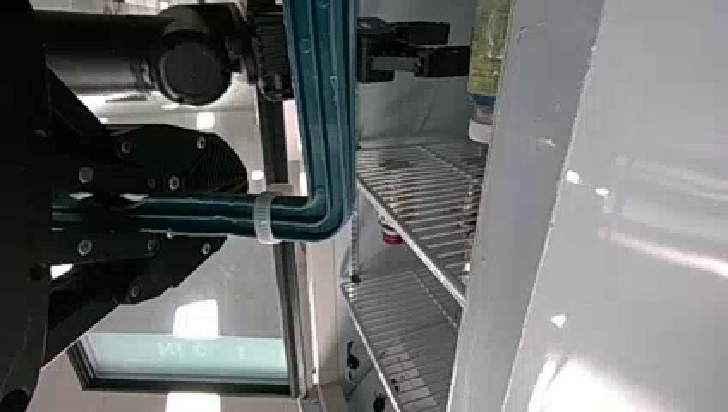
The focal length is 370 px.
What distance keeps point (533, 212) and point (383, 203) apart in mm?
285

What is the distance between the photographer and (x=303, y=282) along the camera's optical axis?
0.727 m

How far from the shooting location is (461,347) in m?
0.211

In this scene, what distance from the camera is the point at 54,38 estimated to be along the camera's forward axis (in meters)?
0.332

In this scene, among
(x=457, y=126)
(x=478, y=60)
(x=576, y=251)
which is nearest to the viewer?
(x=576, y=251)

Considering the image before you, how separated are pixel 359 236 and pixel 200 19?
439mm

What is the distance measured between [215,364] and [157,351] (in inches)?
5.10

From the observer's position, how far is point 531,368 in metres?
0.167

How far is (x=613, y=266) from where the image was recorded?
129mm

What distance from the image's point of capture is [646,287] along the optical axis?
122 mm

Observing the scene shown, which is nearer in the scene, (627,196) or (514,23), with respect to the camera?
(627,196)

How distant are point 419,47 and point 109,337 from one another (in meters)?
0.862

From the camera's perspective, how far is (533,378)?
0.168 m

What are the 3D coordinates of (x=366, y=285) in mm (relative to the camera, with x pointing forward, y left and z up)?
(740, -4, -162)

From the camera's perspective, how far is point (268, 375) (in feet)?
2.781

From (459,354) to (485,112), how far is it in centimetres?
20.0

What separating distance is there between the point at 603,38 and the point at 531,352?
0.420 ft

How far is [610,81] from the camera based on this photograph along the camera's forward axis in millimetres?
117

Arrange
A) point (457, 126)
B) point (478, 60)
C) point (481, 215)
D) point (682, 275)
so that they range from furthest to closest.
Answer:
point (457, 126), point (478, 60), point (481, 215), point (682, 275)

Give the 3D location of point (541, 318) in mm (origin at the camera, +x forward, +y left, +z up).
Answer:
(156, -75, -48)

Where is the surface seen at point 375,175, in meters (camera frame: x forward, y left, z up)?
(0.574, -0.016, 0.044)

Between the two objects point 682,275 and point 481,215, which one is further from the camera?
point 481,215

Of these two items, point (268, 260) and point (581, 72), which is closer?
point (581, 72)
